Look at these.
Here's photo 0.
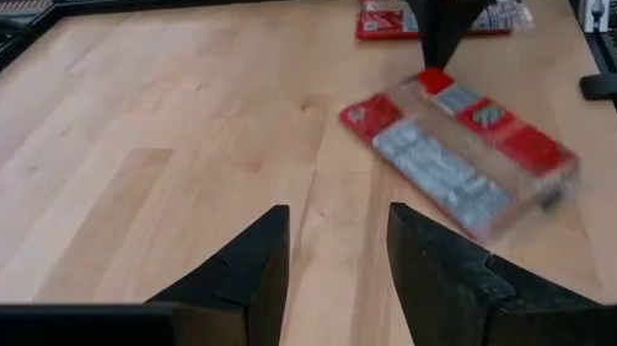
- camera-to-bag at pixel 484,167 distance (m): 0.294
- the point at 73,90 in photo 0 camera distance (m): 0.490
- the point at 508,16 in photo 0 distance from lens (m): 0.422
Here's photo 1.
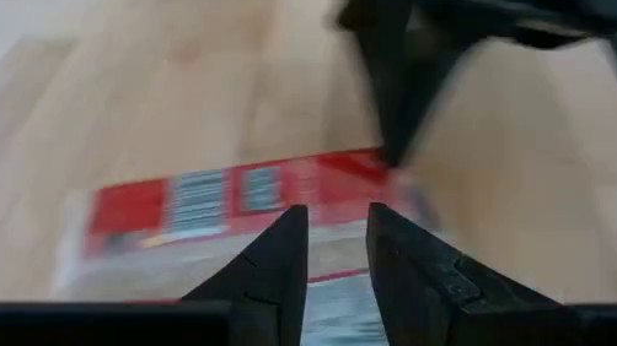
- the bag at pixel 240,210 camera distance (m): 0.191
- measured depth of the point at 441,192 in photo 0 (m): 0.293
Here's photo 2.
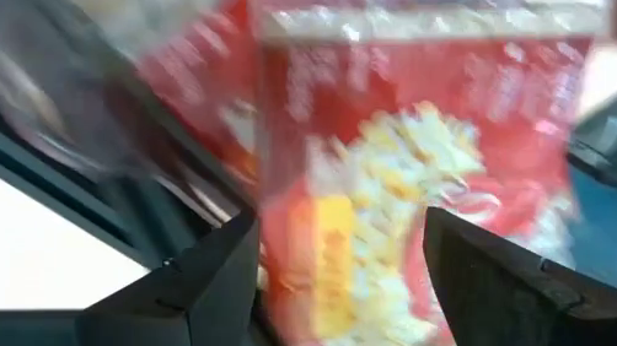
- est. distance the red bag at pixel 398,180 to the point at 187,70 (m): 0.109
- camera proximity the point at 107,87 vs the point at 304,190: point at 304,190
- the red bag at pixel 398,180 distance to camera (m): 0.160
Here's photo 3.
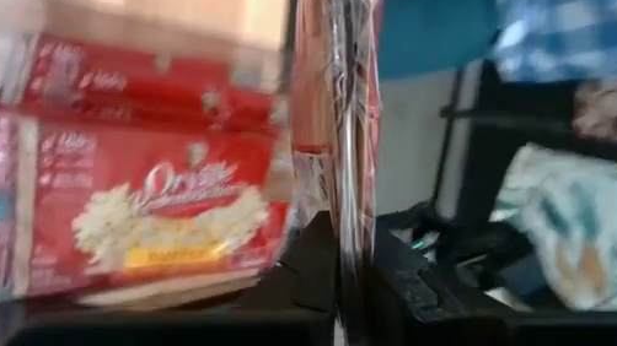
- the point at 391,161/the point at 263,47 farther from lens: point at 391,161
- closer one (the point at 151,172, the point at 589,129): point at 151,172
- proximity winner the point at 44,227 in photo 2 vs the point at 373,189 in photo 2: point at 373,189 in photo 2
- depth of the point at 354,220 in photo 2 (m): 0.160
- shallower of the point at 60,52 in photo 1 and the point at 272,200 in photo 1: point at 272,200 in photo 1
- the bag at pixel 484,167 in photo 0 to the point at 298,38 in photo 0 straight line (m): 0.283
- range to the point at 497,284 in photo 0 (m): 0.065
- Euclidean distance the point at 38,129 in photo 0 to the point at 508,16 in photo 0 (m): 0.537
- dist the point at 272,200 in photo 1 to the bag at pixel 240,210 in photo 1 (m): 0.019
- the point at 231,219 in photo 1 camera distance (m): 0.187
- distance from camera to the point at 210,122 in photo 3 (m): 0.269
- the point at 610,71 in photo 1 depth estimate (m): 0.259
